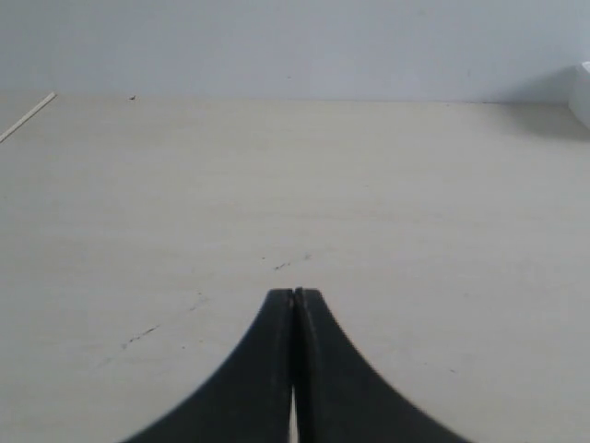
depth order pixel <110, 81> vs pixel <146, 391> - farther - Pixel <110, 81>
lens-to-pixel <522, 212> distance - 446 mm
closest to lens, pixel <507, 103> or pixel <325, 323> - Pixel <325, 323>
pixel <525, 216> depth (from camera) - 442 mm
